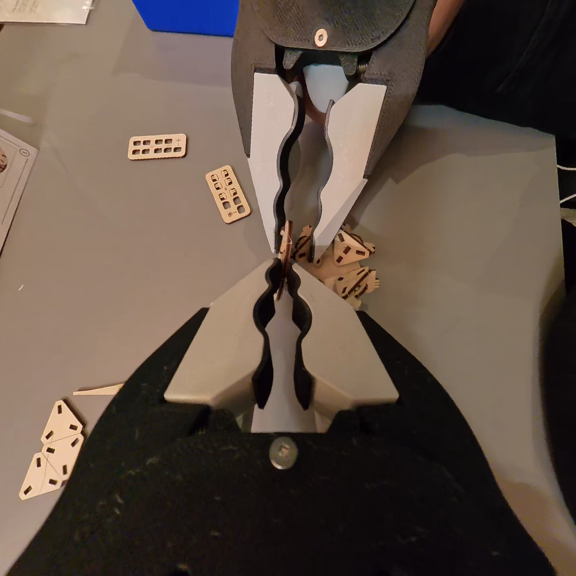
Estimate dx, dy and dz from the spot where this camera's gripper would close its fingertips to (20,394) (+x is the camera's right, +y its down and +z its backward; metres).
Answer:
(-0.202, 0.095, -0.030)

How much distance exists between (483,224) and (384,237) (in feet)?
0.271

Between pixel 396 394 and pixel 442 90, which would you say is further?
pixel 442 90

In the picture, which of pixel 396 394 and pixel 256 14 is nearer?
pixel 396 394

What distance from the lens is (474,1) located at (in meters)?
0.155

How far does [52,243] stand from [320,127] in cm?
26.2

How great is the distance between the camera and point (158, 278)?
200 millimetres

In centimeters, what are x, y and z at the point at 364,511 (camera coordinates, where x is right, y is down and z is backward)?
(1.3, 3.9, -4.3)

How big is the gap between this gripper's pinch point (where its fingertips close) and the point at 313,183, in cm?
10.3

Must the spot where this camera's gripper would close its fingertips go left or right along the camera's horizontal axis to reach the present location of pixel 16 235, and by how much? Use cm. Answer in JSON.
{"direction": "left", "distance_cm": 23.9}

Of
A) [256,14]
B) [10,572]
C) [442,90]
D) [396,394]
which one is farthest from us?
[442,90]

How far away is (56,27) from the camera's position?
0.268 m

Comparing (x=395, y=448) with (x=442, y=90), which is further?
(x=442, y=90)

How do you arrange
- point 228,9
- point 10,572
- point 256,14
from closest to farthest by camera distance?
1. point 10,572
2. point 256,14
3. point 228,9

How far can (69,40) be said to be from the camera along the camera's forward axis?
10.36 inches

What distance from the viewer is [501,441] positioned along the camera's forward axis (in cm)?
16.5

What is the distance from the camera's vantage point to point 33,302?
0.199 m

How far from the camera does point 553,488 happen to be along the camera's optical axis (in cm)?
15.8

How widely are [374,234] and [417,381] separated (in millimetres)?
156

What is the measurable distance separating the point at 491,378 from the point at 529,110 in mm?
223

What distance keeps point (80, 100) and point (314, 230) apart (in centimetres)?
28.9

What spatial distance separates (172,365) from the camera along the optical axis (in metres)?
0.073

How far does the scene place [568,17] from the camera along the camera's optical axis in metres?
0.156

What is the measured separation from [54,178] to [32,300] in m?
0.115

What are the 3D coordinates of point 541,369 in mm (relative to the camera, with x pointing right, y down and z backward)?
(183, 59, -175)

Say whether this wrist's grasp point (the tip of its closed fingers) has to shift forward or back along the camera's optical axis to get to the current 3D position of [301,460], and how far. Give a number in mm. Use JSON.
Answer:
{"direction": "back", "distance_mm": 103}

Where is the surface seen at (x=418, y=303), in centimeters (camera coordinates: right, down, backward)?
(10.2, 1.2, -18.9)
